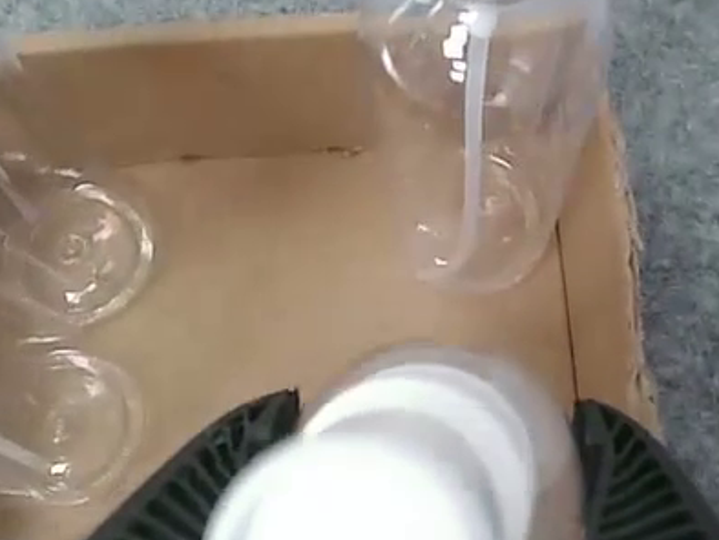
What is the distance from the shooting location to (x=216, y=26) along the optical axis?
205mm

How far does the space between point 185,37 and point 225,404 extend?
0.10 m

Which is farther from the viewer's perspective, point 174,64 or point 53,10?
point 53,10

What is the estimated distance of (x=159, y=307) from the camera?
0.773 ft

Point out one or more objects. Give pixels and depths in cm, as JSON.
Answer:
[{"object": "cardboard box", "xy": [243, 88], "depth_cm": 22.0}]

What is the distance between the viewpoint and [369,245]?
238 millimetres

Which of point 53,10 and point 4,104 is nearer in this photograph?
point 4,104

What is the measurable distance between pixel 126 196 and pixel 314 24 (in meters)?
0.08

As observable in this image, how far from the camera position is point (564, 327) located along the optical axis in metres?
0.23

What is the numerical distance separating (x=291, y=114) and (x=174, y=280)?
57 mm

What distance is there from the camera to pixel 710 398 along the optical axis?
215 mm

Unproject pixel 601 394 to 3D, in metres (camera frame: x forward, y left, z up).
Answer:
(0.200, -0.060, -0.031)

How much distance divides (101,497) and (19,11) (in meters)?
0.17

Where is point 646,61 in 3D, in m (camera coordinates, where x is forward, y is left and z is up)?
(0.260, -0.092, 0.067)

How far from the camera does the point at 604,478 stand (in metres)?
0.11

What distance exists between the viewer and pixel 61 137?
0.788 ft

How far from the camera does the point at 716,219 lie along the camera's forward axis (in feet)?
0.78
